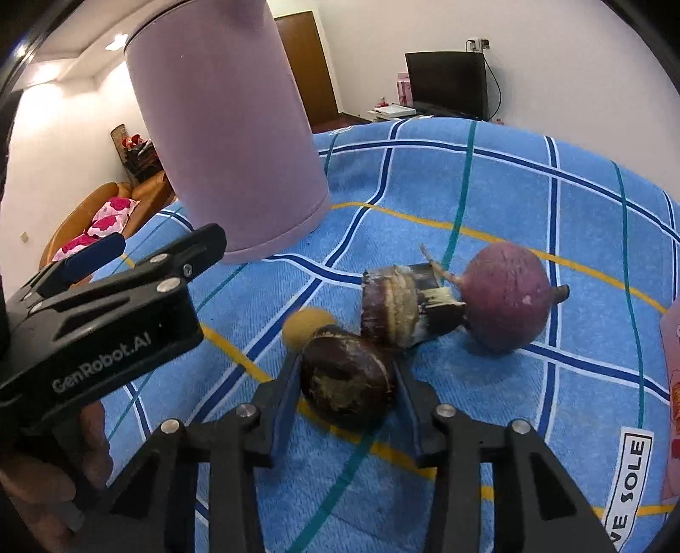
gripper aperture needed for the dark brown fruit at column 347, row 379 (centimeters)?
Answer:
Close to 4.4 cm.
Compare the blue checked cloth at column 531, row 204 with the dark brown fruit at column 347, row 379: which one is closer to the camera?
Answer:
Looks like the dark brown fruit.
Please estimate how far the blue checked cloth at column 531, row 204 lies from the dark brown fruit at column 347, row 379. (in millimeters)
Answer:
It's about 189 mm.
